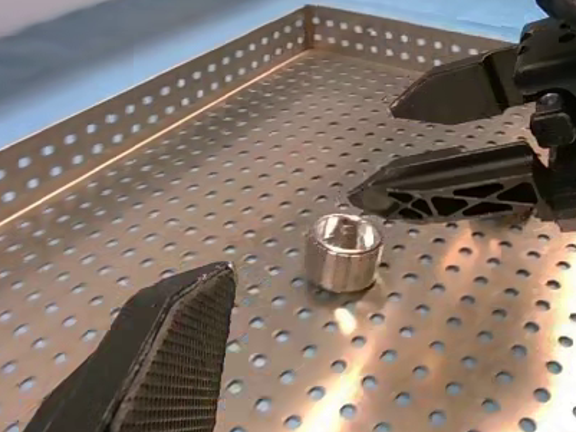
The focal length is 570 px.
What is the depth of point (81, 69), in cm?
45.4
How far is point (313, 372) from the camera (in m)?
0.232
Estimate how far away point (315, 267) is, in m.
0.263
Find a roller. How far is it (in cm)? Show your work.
Location: (342, 249)
Edge pixels: (334, 293), (350, 214)
Span in pixels = √((350 - 334)² + (293 - 214)²) = 81 px
True span ≈ 3.8 cm
Depth = focal length · true span / span in pixels = 570 · 3.8 / 81 = 26.7 cm
